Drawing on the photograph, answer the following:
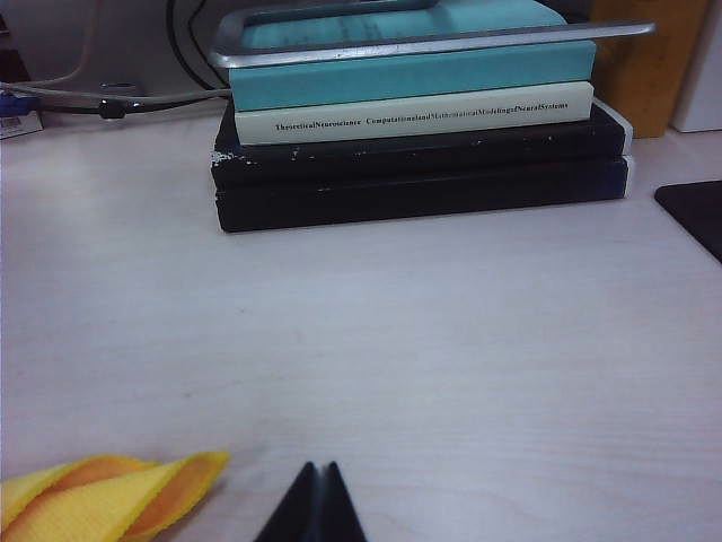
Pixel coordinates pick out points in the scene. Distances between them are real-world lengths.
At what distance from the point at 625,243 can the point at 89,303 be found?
1.099 ft

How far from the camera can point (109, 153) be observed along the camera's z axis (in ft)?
1.56

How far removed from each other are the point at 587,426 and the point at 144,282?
260 millimetres

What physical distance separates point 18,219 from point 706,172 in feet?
1.74

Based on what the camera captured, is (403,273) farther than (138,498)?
Yes

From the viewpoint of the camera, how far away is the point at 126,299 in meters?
0.31

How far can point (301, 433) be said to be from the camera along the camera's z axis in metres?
0.23

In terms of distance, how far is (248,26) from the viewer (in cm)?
41.6

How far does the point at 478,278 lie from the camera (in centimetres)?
31.1

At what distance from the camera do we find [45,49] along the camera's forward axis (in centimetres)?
52.6

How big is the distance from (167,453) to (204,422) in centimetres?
2.0

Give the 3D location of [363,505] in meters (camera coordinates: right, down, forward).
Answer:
(-0.001, 0.093, 0.202)

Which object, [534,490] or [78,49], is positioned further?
[78,49]

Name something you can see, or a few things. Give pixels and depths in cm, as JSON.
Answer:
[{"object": "books", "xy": [417, 129], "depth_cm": 36.3}, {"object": "rag", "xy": [107, 497], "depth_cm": 19.1}]

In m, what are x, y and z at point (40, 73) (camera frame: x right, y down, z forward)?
(-0.344, -0.205, 0.540)

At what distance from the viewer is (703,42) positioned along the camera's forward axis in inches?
16.14

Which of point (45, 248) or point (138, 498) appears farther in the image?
point (45, 248)

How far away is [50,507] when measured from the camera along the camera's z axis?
7.50 inches
